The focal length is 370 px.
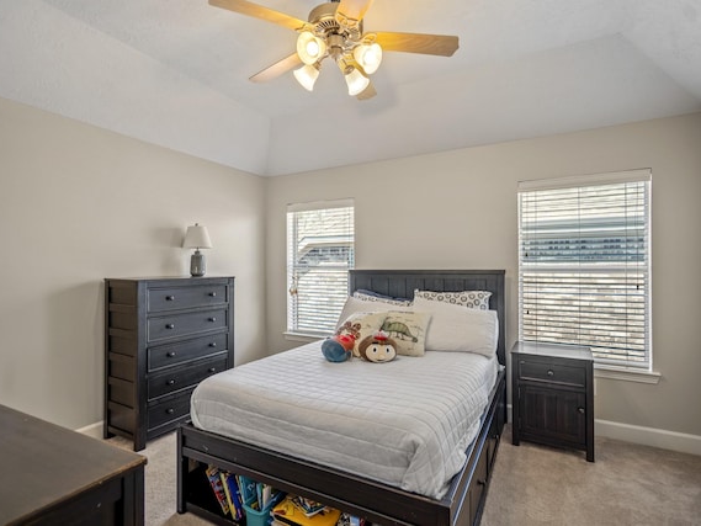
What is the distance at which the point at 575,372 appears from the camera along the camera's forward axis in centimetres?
260

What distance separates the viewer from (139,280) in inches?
109

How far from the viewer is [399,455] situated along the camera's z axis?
149 cm

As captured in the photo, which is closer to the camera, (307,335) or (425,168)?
(425,168)

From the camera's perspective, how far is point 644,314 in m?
2.80

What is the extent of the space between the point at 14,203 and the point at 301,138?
2.43m

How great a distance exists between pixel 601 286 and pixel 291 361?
2.48 meters

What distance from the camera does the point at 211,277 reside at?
132 inches

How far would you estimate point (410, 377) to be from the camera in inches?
83.4

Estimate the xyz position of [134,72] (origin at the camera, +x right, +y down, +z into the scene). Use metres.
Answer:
(-1.57, -1.39, 2.76)

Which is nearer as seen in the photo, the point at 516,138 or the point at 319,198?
the point at 516,138

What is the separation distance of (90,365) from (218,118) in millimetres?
2338

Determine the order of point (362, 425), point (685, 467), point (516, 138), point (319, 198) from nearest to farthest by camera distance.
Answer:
point (362, 425) < point (685, 467) < point (516, 138) < point (319, 198)

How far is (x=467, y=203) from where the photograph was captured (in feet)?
11.3

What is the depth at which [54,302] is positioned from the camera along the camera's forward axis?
2722 mm

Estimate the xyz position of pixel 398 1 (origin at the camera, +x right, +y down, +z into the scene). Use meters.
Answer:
(0.28, -1.51, 2.17)

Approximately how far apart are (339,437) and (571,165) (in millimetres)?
2805

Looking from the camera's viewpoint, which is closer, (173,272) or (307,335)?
(173,272)

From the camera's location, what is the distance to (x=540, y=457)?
261 cm

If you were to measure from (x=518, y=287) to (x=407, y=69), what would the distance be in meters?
2.02

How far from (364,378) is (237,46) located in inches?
93.7

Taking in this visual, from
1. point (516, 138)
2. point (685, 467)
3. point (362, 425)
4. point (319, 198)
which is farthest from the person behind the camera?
point (319, 198)

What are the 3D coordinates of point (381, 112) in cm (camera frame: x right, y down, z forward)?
(28, -137, 342)
